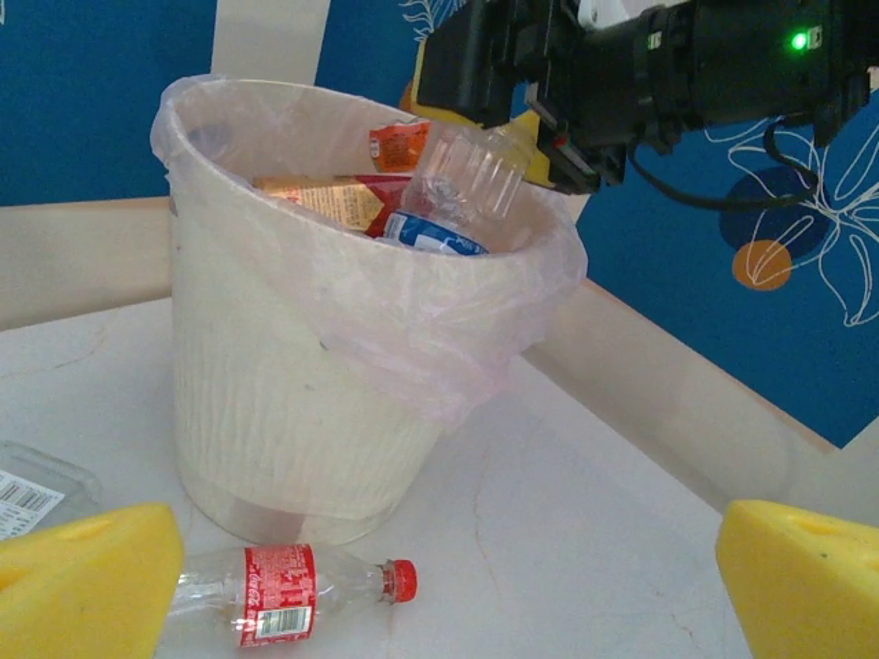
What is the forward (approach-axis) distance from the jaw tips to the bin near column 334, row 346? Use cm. Along the gripper's pointing direction, the bin near column 334, row 346 lies ahead of the fingertips by 18.2 centimeters.
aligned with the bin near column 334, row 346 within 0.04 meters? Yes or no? no
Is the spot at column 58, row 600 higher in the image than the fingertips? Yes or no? No.
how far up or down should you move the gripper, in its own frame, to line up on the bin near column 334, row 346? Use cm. The gripper's vertical error to the bin near column 334, row 346, expressed in its own frame, is 6.0 centimeters down.
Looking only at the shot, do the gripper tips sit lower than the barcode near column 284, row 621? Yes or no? No.
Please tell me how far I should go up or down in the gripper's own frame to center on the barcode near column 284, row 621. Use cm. The up/down move of the end effector in its own frame that lines it up with the barcode near column 284, row 621 is 25.1 centimeters down.
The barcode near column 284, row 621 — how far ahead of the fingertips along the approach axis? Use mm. The gripper's remaining advance to be level with the barcode near column 284, row 621 is 162 millimeters.
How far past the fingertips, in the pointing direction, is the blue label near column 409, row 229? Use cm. Looking down the gripper's axis, the fingertips are behind the blue label near column 409, row 229 by 24.1 centimeters.
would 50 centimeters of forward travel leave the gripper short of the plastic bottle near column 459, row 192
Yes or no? no
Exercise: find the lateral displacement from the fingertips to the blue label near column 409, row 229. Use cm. Measured sideways from the fingers, the position of the blue label near column 409, row 229 is 2.1 centimeters to the left.
